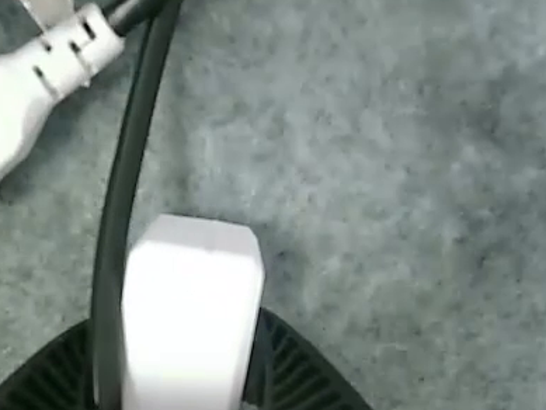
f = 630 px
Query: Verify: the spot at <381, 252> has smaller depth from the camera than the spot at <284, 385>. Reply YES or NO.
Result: NO
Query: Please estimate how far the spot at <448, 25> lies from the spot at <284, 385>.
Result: ~3.0 inches
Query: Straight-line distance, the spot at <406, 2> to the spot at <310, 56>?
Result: ~0.8 inches
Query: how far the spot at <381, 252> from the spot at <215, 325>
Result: ~1.8 inches
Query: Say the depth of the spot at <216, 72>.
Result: ~4.7 inches
